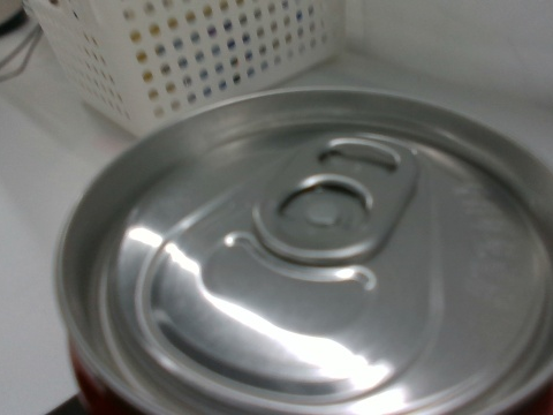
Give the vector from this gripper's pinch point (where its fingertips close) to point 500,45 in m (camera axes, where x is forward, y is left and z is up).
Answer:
(0.266, -0.155, 0.154)

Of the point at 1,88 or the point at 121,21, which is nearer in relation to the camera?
the point at 121,21

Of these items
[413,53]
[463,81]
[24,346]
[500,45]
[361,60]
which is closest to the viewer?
[24,346]

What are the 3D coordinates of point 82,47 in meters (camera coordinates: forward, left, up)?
(0.402, 0.146, 0.120)

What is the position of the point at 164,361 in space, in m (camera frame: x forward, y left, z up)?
(0.105, 0.022, -0.031)

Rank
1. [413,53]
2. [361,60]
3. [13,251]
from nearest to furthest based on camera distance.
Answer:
[13,251] < [413,53] < [361,60]

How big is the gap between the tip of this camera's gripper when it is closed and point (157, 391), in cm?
4.0

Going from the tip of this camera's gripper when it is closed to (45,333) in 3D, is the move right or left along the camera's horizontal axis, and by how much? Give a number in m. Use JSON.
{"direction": "left", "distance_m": 0.137}

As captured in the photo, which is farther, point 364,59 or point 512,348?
point 364,59

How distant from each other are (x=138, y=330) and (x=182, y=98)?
245 millimetres

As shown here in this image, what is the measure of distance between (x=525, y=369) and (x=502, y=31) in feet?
1.166

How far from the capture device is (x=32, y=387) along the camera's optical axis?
0.847ft

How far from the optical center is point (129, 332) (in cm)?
22.6

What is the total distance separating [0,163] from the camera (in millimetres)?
446

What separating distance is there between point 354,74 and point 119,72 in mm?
208

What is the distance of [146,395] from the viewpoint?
0.092 m

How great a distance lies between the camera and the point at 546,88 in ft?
1.200

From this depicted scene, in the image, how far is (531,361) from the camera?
0.087 m

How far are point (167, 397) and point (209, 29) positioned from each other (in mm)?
358

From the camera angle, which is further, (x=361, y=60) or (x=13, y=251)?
(x=361, y=60)

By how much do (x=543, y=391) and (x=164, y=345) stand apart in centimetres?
6.6

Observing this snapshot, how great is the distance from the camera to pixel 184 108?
0.427 metres

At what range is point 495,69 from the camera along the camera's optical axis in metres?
0.395

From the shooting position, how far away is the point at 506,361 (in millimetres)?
90

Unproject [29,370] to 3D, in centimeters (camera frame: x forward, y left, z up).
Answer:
(26.8, 12.4, -8.2)

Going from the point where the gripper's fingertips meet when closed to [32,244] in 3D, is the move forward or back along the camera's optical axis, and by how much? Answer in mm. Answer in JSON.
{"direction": "forward", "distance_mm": 235}

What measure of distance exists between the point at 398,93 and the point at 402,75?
3.5 cm
